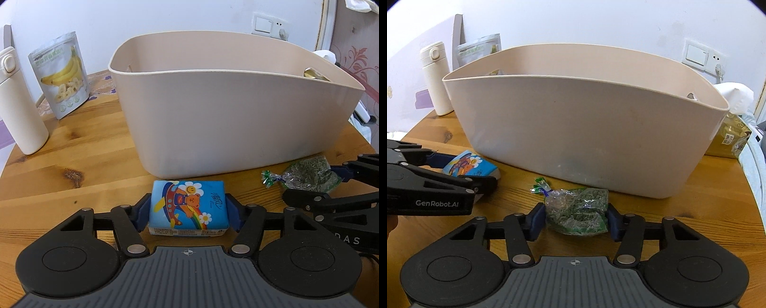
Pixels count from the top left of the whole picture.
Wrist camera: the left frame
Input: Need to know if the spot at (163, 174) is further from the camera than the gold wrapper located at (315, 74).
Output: no
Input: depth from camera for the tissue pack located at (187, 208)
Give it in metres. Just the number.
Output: 0.130
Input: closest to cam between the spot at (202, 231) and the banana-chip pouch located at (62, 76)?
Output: spot at (202, 231)
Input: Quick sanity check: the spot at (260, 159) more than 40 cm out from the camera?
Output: no
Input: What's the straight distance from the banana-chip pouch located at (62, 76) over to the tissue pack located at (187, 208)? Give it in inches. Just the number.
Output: 12.7
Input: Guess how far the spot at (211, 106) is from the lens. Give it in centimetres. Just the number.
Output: 10.7
